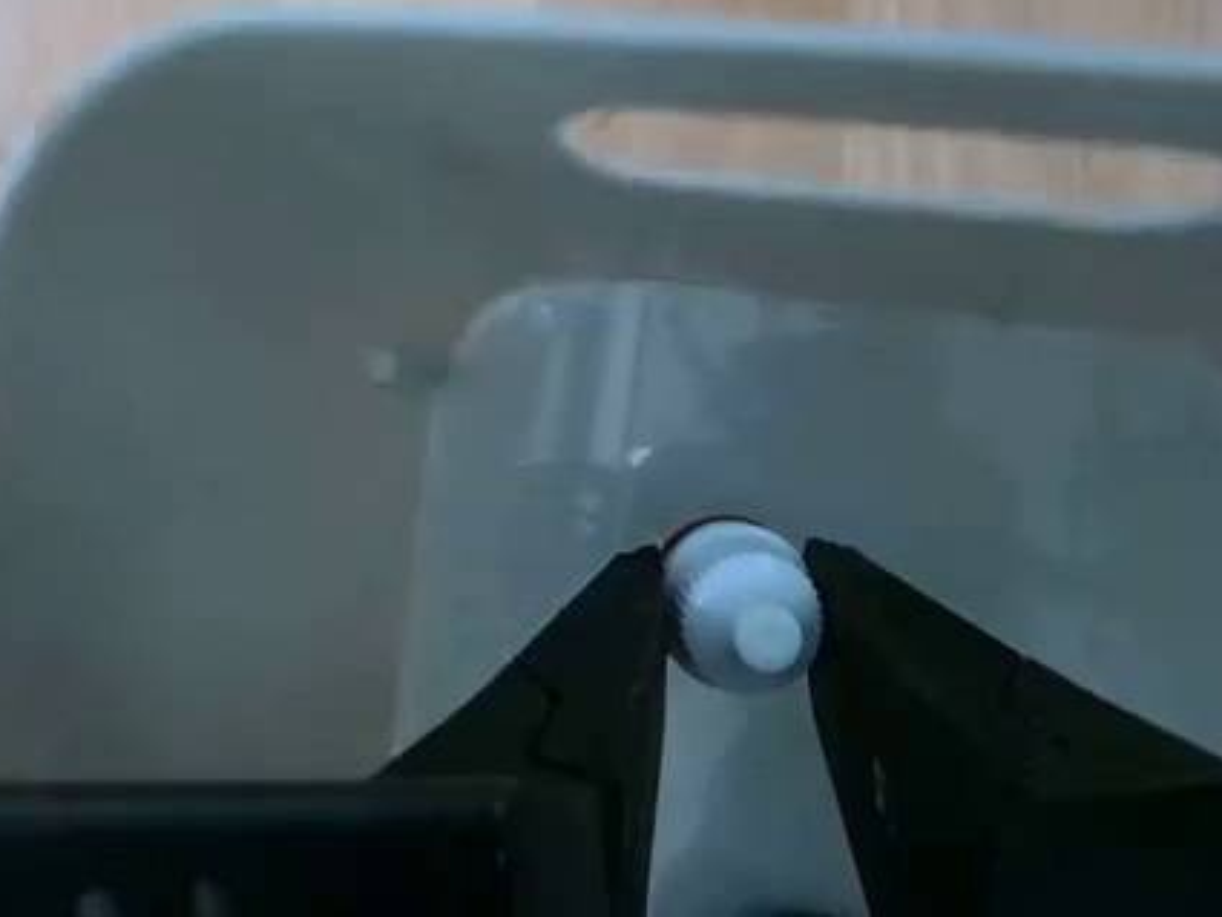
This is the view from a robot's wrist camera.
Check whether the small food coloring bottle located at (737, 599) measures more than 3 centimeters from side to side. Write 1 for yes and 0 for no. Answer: 0
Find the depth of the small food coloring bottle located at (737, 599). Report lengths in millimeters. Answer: 90
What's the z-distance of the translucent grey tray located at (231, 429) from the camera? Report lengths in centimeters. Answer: 10.2
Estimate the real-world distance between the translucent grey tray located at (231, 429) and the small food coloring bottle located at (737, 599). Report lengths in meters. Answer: 0.058
